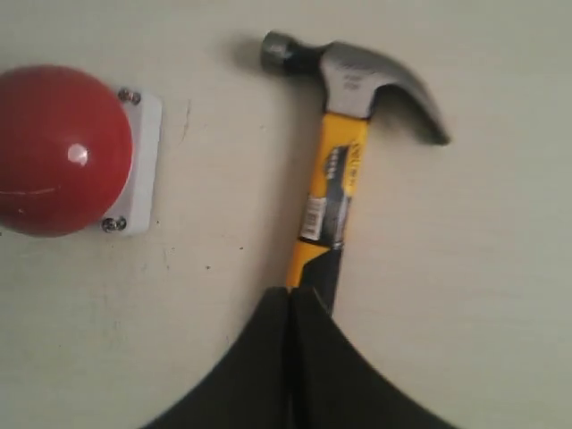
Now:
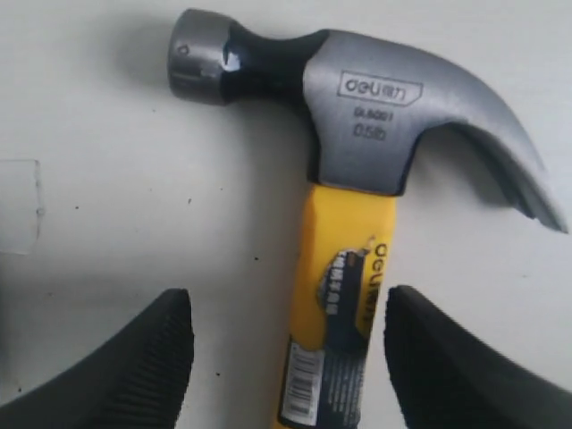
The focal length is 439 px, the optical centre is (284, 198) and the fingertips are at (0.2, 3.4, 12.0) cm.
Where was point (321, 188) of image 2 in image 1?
[328, 114]
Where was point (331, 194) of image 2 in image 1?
[332, 117]
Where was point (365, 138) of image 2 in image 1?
[349, 90]
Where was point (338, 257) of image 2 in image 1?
[334, 149]
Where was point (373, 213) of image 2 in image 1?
[353, 127]
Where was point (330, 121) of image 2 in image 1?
[332, 81]
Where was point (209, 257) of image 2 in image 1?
[270, 158]
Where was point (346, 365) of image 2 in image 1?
[336, 208]
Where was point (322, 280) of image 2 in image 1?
[326, 160]
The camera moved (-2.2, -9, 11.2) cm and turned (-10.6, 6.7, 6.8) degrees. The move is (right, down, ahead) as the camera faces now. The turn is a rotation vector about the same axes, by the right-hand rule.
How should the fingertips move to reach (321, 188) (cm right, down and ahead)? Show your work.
In image 1: (328, 114)
Lens distortion: small
Without the rotation = (328, 114) rotated by (10.6, -6.7, -6.8) degrees = (262, 24)
Disparity in y = 24 - 188 = -164 px
Pixels from centre = 24 - 198 = -174 px
Depth = (focal length * move down - pixels from centre * move ahead) / disparity = (439 * (-9) - (-174) * 11.2) / (-164) = (-3951 - (-1948.8)) / (-164) = -2002.2 / (-164) = 12.2 cm
Right of the camera = (x - centre x) * depth / focal length = (321 - 284) * 12.2 / 439 = 1.0 cm
Down from the camera = (y - centre y) * depth / focal length = (188 - 198) * 12.2 / 439 = -0.3 cm
Offset = (right, down, depth) - fingertips = (1.0, -0.3, 12.2) - (0.2, 3.4, 12.0) = (0.8, -3.7, 0.2) cm
Is that point where the fingertips would close? no
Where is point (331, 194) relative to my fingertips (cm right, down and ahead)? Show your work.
In image 1: (332, 117)
Lens distortion: small
Without the rotation = (332, 117) rotated by (10.6, -6.7, -6.8) degrees = (266, 27)
Disparity in y = 27 - 194 = -167 px
Pixels from centre = 27 - 198 = -171 px
Depth = (focal length * move down - pixels from centre * move ahead) / disparity = (439 * (-9) - (-171) * 11.2) / (-167) = (-3951 - (-1915.2)) / (-167) = -2035.8 / (-167) = 12.2 cm
Right of the camera = (x - centre x) * depth / focal length = (331 - 284) * 12.2 / 439 = 1.3 cm
Down from the camera = (y - centre y) * depth / focal length = (194 - 198) * 12.2 / 439 = -0.1 cm
Offset = (right, down, depth) - fingertips = (1.3, -0.1, 12.2) - (0.2, 3.4, 12.0) = (1.1, -3.5, 0.2) cm
Is that point where the fingertips would close? no
